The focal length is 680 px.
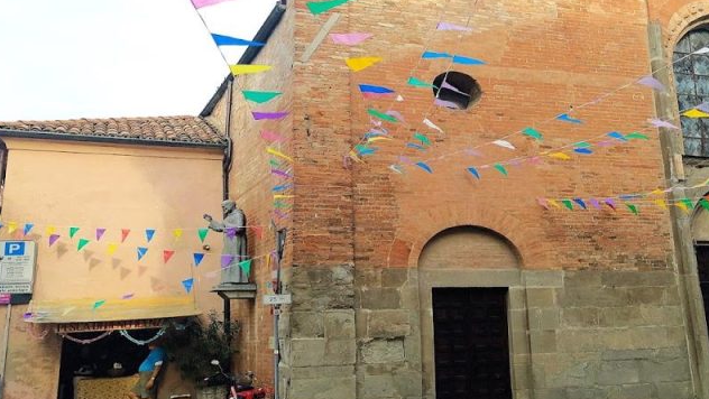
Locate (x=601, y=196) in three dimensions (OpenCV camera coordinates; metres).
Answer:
(4.01, -0.04, 10.65)

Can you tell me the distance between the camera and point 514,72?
10.8m

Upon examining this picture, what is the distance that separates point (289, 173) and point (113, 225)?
537cm

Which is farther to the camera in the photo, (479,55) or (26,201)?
(26,201)

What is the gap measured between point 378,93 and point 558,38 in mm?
3410

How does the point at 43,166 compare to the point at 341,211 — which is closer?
the point at 341,211

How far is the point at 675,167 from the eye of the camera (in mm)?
10914

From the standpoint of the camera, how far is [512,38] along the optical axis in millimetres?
10923

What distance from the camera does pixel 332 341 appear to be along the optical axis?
30.3 ft

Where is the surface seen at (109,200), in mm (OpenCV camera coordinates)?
(-4618, -5, 13645)

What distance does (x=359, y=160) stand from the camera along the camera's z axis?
989 cm

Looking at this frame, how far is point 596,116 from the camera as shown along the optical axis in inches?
431

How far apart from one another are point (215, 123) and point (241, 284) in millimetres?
5814

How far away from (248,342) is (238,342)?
28.0 inches

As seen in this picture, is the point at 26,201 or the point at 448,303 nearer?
the point at 448,303

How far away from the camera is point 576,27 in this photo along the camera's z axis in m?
11.3

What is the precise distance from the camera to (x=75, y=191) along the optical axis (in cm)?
1347

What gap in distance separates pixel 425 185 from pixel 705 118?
569 cm

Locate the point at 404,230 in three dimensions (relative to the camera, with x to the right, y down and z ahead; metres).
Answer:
(0.74, 0.44, 9.87)

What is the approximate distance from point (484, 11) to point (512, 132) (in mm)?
2102

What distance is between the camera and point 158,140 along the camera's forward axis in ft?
45.7
